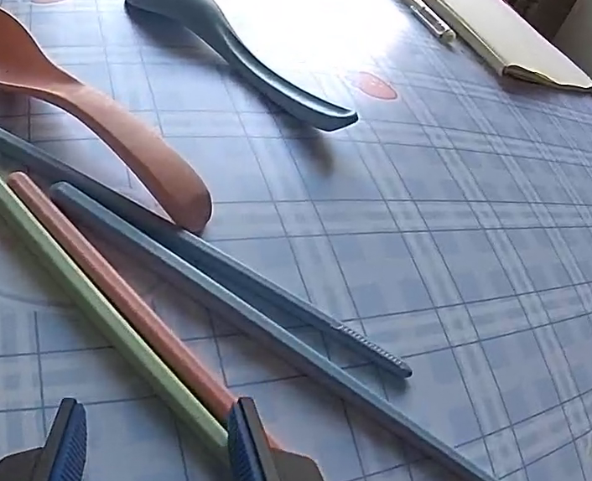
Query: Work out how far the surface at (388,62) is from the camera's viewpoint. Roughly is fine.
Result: 30cm
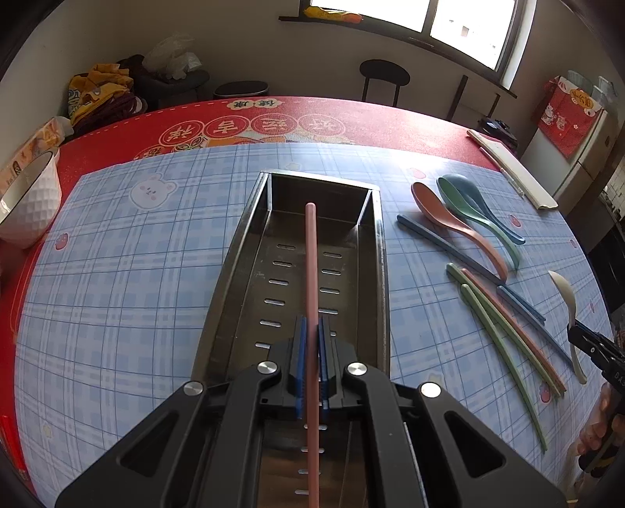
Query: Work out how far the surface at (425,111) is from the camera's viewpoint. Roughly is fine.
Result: 108cm
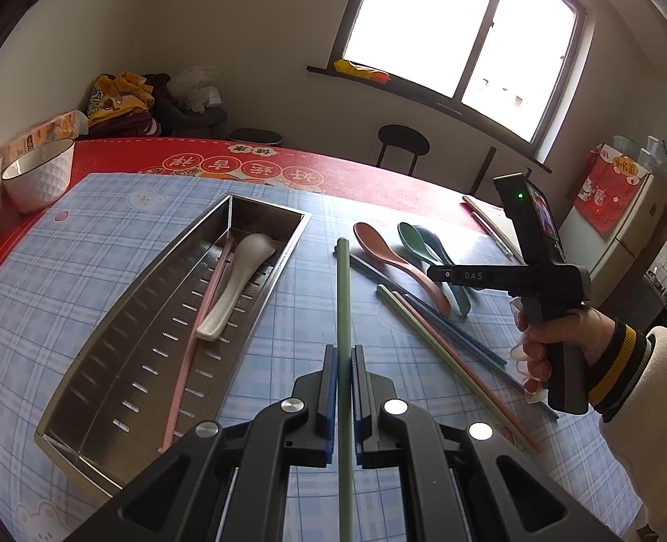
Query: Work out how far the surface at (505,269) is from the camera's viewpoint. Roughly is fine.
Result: 18cm
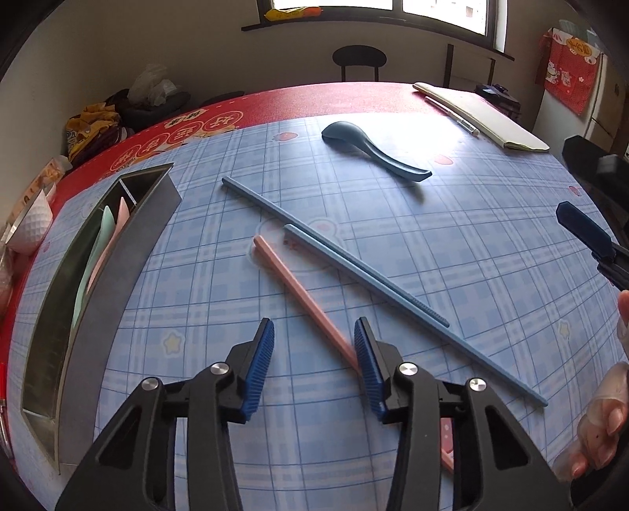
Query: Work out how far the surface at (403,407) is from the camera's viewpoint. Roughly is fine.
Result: 6cm
